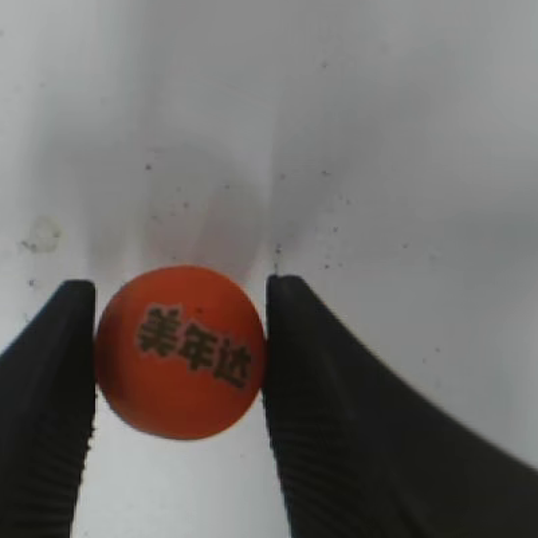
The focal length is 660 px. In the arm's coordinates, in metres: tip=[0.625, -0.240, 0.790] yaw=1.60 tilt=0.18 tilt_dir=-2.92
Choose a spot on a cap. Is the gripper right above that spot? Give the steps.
Cap: at (183, 352)
Spot straight below the gripper: (184, 333)
Gap right in the image ≈ 0.000 m
Gap up in the image ≈ 0.005 m, ignoring height (the point only appears below the landing spot because of the viewpoint)
Image right, in the arm's axes = (cos(yaw), sin(yaw)) = (cos(1.60), sin(1.60)) = (-0.029, 1.000)
Image up, in the arm's axes = (-sin(yaw), cos(yaw)) = (-1.000, -0.029)
Move = gap right × image right + gap up × image up = 0.000 × (-0.029, 1.000) + 0.005 × (-1.000, -0.029) = (-0.005, 0.000) m
Goal = tip + move = (0.625, -0.240) + (-0.005, 0.000) = (0.620, -0.240) m
Distance to move = √((-0.005)² + 0.000²) = 0.005 m
Lined up (within 0.02 m)? 0.005 < 0.02, so yes
